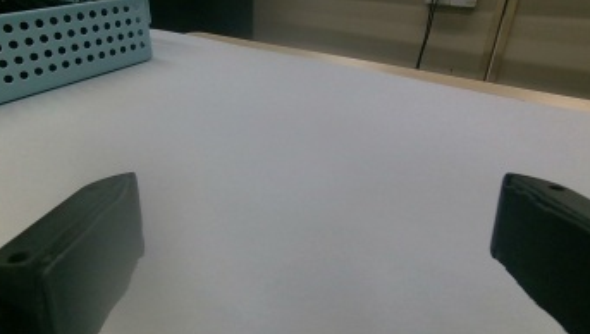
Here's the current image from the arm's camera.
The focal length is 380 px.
[INFO] range to the spot at (585, 126): 13 in
[INFO] which farther the spot at (497, 49) vs the spot at (86, 76): The spot at (497, 49)
[INFO] far object the spot at (6, 28) vs the spot at (122, 28): The spot at (122, 28)
[INFO] the spot at (191, 111) observed depth: 14 in
[INFO] depth reading for the spot at (42, 0): 17 in
[INFO] distance from the spot at (191, 111) to the spot at (585, 126): 14 in
[INFO] the spot at (122, 28) to the spot at (86, 76) dist: 3 in
